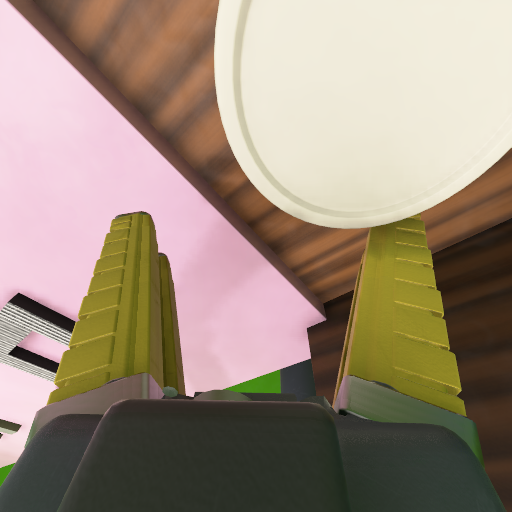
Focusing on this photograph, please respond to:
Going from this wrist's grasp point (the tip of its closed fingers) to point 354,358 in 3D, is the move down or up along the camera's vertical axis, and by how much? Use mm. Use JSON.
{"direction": "down", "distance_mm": 38}

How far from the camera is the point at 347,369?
6.0 cm

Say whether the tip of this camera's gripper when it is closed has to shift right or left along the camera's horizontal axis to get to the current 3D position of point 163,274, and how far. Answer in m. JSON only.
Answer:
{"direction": "left", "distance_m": 0.057}

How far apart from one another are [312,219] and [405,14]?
0.056 m

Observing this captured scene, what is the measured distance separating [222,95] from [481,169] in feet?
0.269

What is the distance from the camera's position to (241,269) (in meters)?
0.337

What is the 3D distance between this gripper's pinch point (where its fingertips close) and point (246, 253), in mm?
174

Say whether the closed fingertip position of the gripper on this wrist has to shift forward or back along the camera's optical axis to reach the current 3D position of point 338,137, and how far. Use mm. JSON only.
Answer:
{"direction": "back", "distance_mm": 74}

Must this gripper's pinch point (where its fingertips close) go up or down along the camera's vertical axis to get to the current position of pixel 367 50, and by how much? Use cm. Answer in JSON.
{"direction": "up", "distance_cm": 4.0}

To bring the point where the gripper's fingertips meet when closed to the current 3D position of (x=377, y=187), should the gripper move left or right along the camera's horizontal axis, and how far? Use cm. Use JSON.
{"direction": "right", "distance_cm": 3.8}

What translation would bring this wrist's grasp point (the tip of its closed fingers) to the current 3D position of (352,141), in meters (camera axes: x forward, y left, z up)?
(-0.073, -0.026, 0.023)

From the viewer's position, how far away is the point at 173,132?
0.868 ft

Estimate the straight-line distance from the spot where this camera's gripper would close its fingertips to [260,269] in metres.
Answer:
0.192

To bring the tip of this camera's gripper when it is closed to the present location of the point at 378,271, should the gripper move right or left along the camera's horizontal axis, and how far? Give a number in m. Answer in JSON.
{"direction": "right", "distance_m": 0.041}

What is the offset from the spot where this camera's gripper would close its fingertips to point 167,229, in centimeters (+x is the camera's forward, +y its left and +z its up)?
(15.5, 11.5, 2.2)

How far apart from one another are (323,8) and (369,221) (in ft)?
0.200

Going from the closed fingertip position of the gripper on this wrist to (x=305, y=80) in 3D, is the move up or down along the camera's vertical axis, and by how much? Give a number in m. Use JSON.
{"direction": "up", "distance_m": 0.036}

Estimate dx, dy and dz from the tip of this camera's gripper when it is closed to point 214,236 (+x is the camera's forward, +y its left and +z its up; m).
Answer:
(0.159, 0.056, 0.013)

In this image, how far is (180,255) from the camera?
1.071 feet

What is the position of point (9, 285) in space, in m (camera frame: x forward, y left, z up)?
(0.379, 0.391, -0.047)
